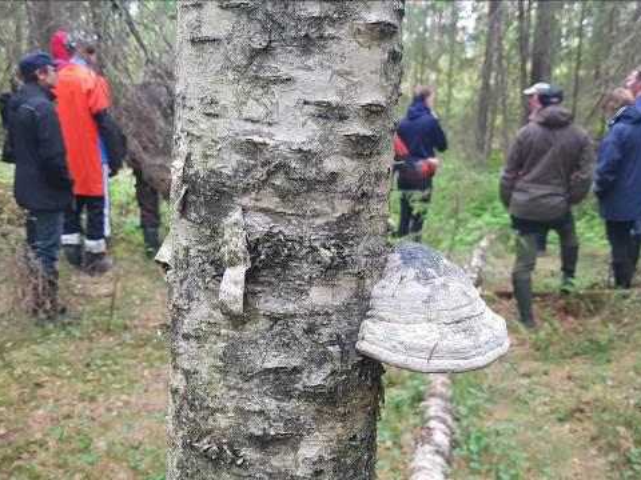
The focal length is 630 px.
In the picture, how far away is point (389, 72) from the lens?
1.12 meters

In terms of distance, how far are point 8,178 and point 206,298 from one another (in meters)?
10.5

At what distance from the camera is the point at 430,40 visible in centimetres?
2081

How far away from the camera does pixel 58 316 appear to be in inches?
224

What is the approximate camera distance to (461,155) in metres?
10.1

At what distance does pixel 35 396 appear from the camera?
14.8ft

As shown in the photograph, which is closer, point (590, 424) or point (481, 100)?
point (590, 424)

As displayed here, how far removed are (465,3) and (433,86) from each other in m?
6.58

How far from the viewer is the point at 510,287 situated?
24.4 feet

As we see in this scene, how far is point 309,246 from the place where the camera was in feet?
3.49

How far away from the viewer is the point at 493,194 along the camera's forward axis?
1357 centimetres

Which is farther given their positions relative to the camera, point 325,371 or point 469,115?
point 469,115

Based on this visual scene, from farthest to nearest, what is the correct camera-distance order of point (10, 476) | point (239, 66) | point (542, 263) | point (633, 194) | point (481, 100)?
point (481, 100) > point (542, 263) > point (633, 194) > point (10, 476) > point (239, 66)

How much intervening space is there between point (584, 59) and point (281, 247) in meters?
15.9

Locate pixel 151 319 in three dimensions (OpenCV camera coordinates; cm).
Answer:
(-164, 77, 614)

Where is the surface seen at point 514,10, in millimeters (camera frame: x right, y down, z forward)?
(4270, -5064, 13915)

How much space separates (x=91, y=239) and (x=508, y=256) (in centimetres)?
583

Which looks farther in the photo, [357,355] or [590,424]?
[590,424]

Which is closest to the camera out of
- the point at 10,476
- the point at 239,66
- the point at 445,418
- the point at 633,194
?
the point at 239,66

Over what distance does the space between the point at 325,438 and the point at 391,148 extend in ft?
1.79

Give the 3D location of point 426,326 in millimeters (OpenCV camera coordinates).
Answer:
(195, 159, 1165)

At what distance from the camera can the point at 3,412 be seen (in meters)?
4.25

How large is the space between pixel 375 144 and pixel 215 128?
0.28m
